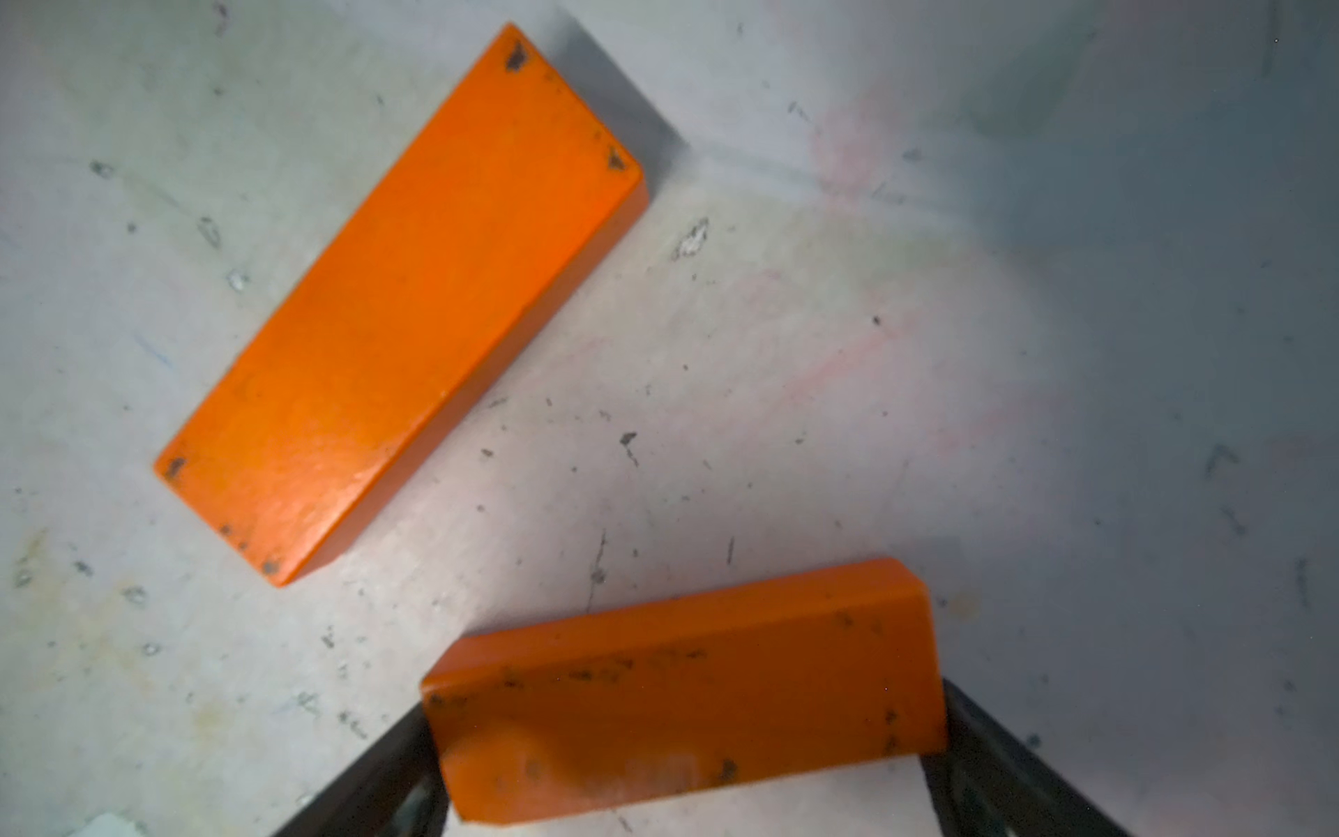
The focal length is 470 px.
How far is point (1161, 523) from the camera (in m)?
0.092
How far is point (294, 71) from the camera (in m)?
0.087
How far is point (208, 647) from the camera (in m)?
0.098
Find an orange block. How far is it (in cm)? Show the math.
Position in the image: (583, 681)
Opposite edges: (433, 736), (935, 650)
Span in pixels = sqrt((935 - 433)**2 + (736 - 650)**2) = 509 px
True span ~ 8.5 cm
Distance from the camera = focal length * true span / span in pixels = 470 * 8.5 / 509 = 7.8 cm
